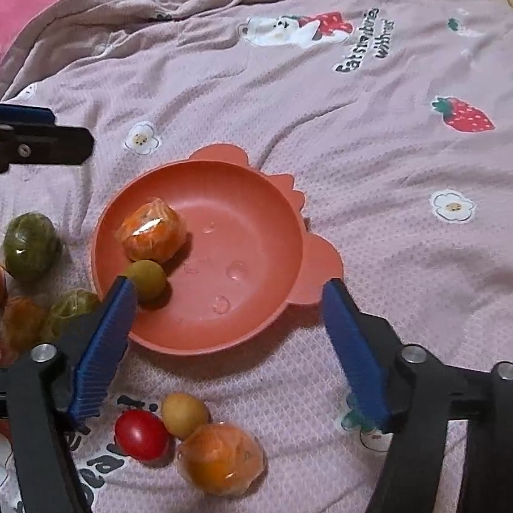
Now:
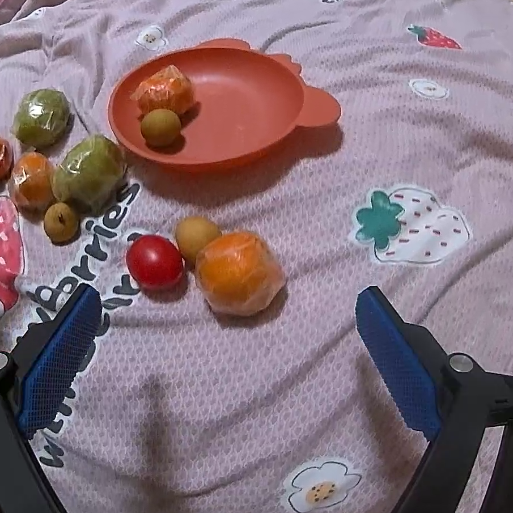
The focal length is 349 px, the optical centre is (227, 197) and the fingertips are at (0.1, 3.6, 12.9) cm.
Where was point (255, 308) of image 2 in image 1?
[232, 494]
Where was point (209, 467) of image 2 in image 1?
out of view
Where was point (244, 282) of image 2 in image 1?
[220, 482]
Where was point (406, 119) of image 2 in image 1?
[420, 262]
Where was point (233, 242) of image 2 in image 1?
[210, 447]
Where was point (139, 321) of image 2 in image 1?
[130, 485]
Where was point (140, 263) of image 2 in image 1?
[125, 440]
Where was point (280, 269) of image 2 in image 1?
[260, 456]
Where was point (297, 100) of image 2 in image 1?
[296, 254]
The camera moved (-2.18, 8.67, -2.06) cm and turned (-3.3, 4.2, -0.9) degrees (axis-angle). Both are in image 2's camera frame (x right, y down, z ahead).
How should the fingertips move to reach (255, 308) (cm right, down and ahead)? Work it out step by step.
Match in image 1: (232, 494)
Lens distortion: too large to triangulate
Depth ~ 15.2 cm
Right of the camera ~ 1.2 cm
Down from the camera ~ 5.0 cm
Offset = (right, down, depth) - fingertips = (1.2, 5.0, 15.2) - (0.1, 3.6, 12.9) = (1.1, 1.4, 2.3) cm
Between the fingers? no
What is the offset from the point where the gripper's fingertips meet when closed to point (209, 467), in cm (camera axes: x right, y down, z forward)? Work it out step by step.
Match in image 1: out of view, so can't triangulate
Depth ~ 12.1 cm
Right of the camera ~ -0.8 cm
Down from the camera ~ 12.1 cm
Offset = (right, down, depth) - fingertips = (-0.8, 12.1, 12.1) - (0.1, 3.6, 12.9) = (-0.9, 8.5, -0.8) cm
Between the fingers? no
